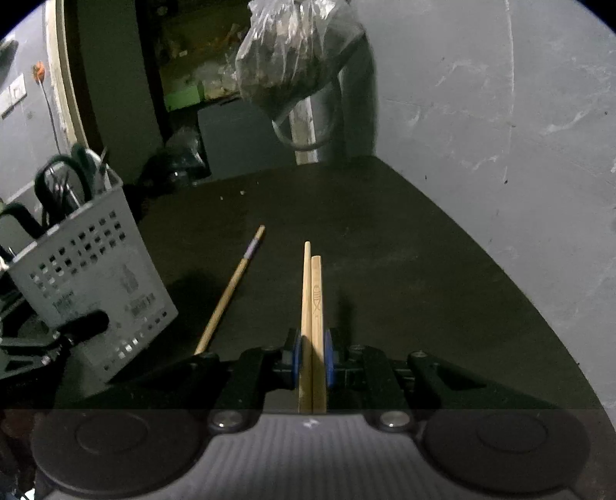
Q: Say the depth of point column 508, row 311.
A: approximately 20.9 centimeters
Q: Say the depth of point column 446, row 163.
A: approximately 31.8 centimeters
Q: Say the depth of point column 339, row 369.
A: approximately 9.4 centimeters
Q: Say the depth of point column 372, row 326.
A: approximately 22.4 centimeters
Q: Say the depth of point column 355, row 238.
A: approximately 32.5 centimeters
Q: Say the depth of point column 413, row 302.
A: approximately 23.8 centimeters
